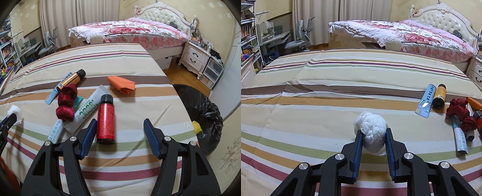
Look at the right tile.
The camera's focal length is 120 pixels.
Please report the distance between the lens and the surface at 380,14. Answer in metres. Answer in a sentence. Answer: The depth of the surface at 380,14 is 2.64 metres.
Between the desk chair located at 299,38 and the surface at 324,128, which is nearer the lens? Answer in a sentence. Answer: Comparing how far the surface at 324,128 and the desk chair located at 299,38 are from the camera, the nearer is the surface at 324,128.
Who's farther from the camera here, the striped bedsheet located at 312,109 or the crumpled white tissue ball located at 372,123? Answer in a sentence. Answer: Checking the striped bedsheet located at 312,109 against the crumpled white tissue ball located at 372,123, the farther from the camera turns out to be the striped bedsheet.
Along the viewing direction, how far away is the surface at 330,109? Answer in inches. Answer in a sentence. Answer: The surface at 330,109 lies at roughly 7 inches from the camera.
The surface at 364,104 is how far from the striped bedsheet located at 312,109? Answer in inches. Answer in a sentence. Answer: The 3D distance between the striped bedsheet located at 312,109 and the surface at 364,104 comes to 3 inches.
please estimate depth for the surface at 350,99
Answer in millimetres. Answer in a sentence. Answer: The distance from the camera to the surface at 350,99 is 204 millimetres.
